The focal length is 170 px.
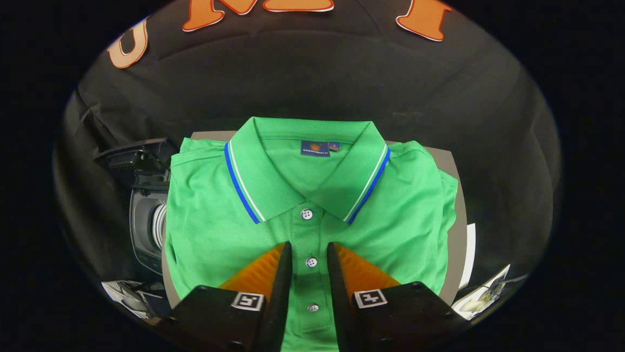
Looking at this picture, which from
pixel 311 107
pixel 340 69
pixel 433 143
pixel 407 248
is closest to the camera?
pixel 407 248

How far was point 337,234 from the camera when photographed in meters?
0.13

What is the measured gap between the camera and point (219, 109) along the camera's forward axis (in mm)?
546

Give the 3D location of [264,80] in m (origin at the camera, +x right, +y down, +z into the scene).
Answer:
(-0.149, -0.346, 0.451)

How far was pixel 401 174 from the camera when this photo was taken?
15.4 centimetres

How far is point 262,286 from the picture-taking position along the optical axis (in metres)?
0.07

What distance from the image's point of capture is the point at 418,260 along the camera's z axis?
11.2cm

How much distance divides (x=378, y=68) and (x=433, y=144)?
0.65 m

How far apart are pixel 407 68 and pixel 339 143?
497mm

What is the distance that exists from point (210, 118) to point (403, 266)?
766 millimetres

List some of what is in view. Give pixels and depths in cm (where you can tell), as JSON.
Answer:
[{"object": "washing machine", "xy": [146, 222]}, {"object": "folded green polo shirt", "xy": [211, 232], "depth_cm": 11.9}, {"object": "small grey table", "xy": [456, 232]}]

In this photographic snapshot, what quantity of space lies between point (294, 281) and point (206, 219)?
94mm

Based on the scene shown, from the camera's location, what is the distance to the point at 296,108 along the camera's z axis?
0.59m

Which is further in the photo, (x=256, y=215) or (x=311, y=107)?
(x=311, y=107)

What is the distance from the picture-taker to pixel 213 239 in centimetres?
11.7

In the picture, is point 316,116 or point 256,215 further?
point 316,116

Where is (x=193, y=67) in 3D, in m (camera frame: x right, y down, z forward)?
(-0.367, -0.392, 0.329)

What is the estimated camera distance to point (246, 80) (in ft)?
1.45
